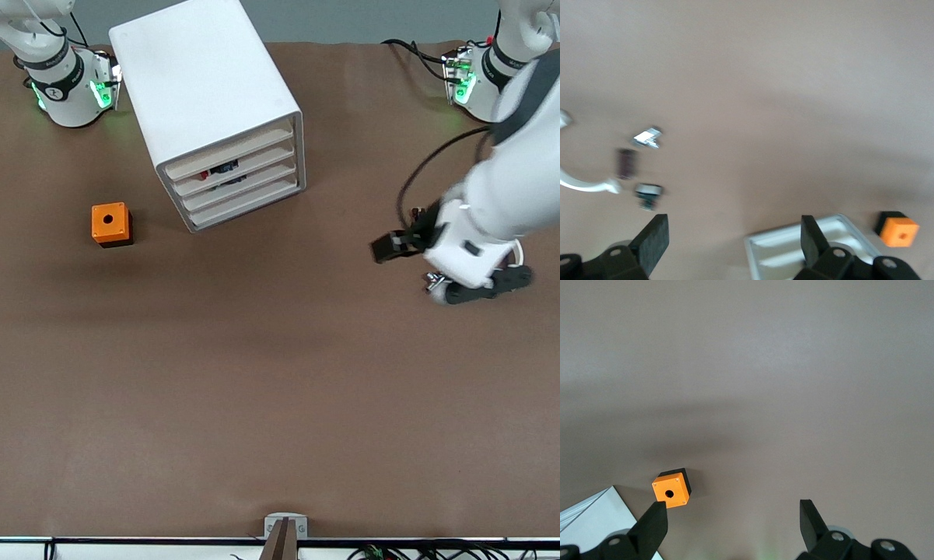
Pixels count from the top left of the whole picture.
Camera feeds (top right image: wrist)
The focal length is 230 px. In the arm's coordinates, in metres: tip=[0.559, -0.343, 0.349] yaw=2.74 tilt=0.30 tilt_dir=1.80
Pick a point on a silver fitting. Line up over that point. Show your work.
Silver fitting: at (648, 137)
Where the gripper would land: (715, 120)
Offset right in the image ≈ -0.141 m
Offset up in the image ≈ -0.026 m
Image right, in the arm's axes = (cos(yaw), sin(yaw)) = (cos(2.74), sin(2.74)) = (-0.920, 0.391)
Image up, in the arm's axes = (-sin(yaw), cos(yaw)) = (-0.391, -0.920)
Move = offset right * image right + offset up * image up = -0.141 * (-0.920, 0.391) + (-0.026) * (-0.391, -0.920) = (0.140, -0.031) m
New position = tip + move = (0.559, -0.343) + (0.140, -0.031) = (0.699, -0.374) m
Distance to move = sqrt(0.140^2 + (-0.031)^2) = 0.143 m
Already lined up (within 0.02 m)? 0.143 >= 0.02, so no
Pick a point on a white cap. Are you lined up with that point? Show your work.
White cap: at (649, 192)
Where the gripper would land: (715, 120)
Offset right in the image ≈ -0.155 m
Offset up in the image ≈ -0.151 m
Image right, in the arm's axes = (cos(yaw), sin(yaw)) = (cos(2.74), sin(2.74)) = (-0.920, 0.391)
Image up, in the arm's axes = (-sin(yaw), cos(yaw)) = (-0.391, -0.920)
Move = offset right * image right + offset up * image up = -0.155 * (-0.920, 0.391) + (-0.151) * (-0.391, -0.920) = (0.202, 0.078) m
New position = tip + move = (0.559, -0.343) + (0.202, 0.078) = (0.761, -0.265) m
Distance to move = sqrt(0.202^2 + 0.078^2) = 0.217 m
Lined up (within 0.02 m)? 0.217 >= 0.02, so no
